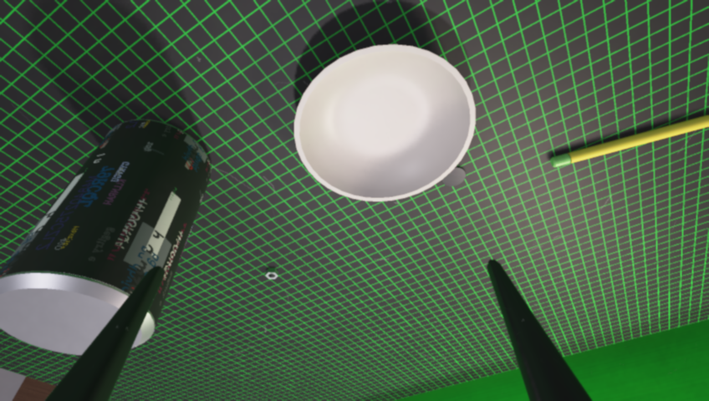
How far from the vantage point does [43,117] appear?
0.228 m

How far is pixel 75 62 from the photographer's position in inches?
8.14

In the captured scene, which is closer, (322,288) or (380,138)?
(380,138)

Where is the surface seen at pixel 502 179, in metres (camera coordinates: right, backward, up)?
(0.111, -0.280, 0.016)

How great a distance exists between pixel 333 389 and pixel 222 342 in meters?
0.196

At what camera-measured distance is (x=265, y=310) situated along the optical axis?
388mm

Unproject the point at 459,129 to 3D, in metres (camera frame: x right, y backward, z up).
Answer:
(0.064, -0.228, 0.043)

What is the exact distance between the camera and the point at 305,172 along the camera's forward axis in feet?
0.876

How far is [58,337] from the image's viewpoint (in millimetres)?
170

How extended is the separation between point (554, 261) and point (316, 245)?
225mm

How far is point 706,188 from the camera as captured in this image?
0.297m

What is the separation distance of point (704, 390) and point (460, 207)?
434 millimetres

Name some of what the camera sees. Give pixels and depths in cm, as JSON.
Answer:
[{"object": "pen", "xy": [630, 141], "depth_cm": 25.4}, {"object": "coin", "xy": [454, 177], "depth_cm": 27.4}, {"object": "bowl", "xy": [385, 123], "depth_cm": 23.8}, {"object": "can", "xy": [105, 238], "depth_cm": 16.4}, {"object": "nut", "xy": [272, 273], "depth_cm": 33.7}]

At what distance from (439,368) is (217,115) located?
1.440 ft

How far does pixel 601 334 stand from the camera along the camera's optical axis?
46.2cm

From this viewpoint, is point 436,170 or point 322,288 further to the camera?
point 322,288

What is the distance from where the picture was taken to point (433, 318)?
416 millimetres

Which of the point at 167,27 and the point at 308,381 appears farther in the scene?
the point at 308,381
